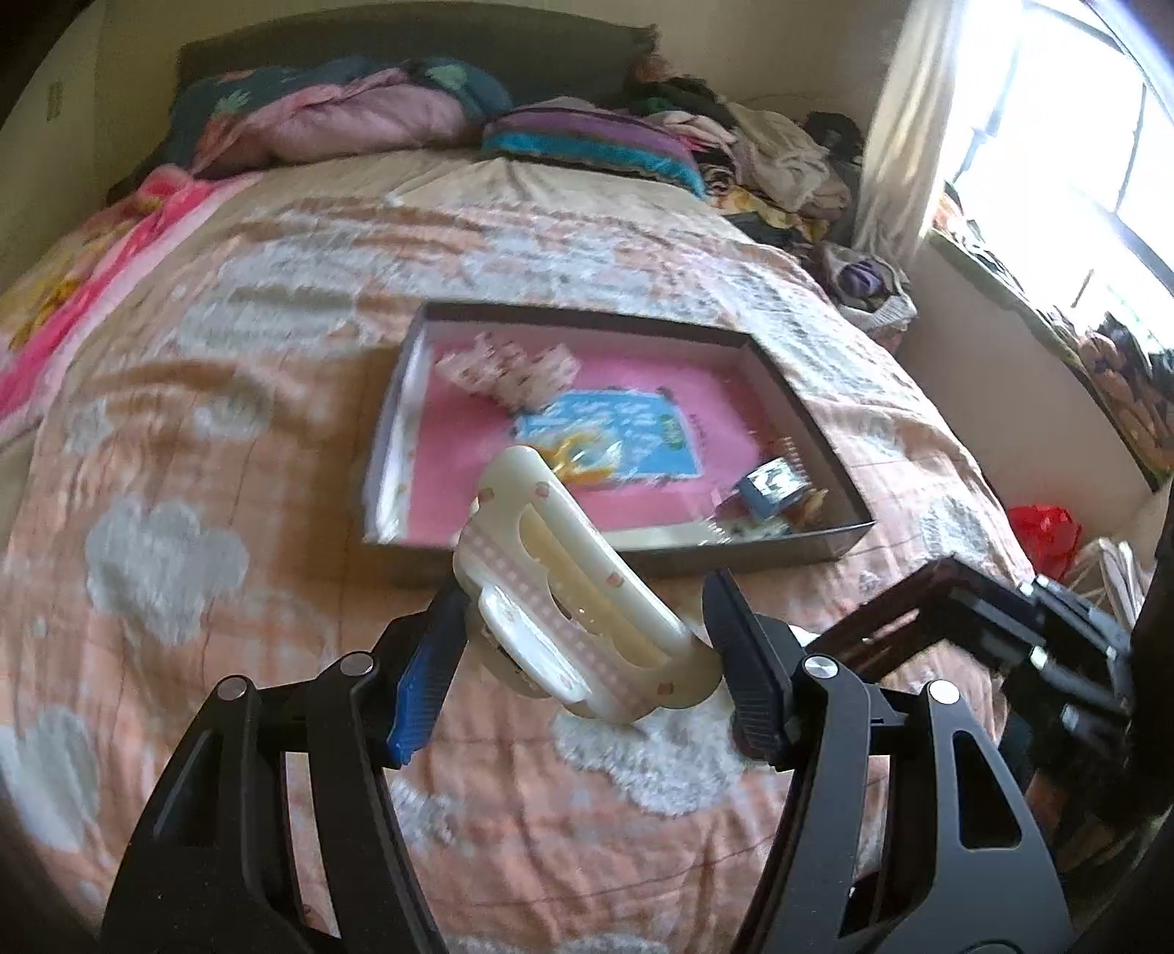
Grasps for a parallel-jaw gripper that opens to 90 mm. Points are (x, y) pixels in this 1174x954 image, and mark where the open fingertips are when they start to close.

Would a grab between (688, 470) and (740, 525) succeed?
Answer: No

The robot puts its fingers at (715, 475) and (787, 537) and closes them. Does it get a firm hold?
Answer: Yes

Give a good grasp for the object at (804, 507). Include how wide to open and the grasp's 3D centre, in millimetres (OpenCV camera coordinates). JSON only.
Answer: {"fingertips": [[734, 476], [783, 528]], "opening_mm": 51, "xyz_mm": [117, 23, 291]}

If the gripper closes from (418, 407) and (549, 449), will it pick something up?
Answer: No

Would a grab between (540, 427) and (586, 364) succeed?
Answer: Yes

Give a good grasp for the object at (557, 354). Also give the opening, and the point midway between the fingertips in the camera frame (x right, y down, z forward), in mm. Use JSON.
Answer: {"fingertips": [[436, 383], [558, 426]], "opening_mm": 90, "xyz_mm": [-60, -41, 291]}

